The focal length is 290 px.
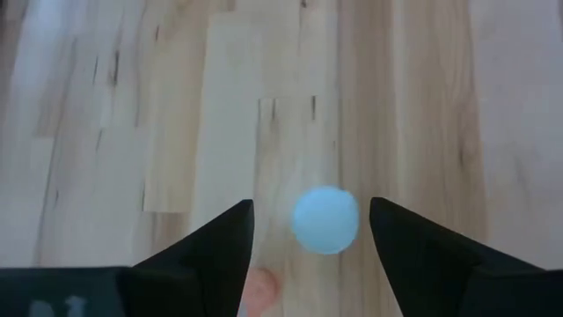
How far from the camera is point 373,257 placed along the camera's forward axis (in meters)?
0.160

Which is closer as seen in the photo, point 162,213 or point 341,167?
point 341,167

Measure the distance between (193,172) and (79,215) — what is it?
0.326 ft

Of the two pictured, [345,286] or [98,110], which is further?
[98,110]

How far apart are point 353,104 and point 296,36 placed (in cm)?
6.4

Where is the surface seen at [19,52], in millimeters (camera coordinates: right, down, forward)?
(-246, -102, 263)

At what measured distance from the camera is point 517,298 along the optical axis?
0.045 metres

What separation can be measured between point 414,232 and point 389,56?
0.449 ft

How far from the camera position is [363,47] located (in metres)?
0.182

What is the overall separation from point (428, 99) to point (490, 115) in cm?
3.3

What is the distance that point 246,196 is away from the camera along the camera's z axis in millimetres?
184

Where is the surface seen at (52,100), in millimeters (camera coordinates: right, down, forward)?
(-199, -52, 242)

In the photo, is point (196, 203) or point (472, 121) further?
point (196, 203)

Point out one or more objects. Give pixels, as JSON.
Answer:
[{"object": "pale blue cap", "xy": [325, 221]}]

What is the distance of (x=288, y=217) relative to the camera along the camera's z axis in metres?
0.175

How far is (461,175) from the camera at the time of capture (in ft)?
0.513

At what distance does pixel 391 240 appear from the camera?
0.087 metres

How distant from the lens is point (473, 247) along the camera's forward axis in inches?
2.56
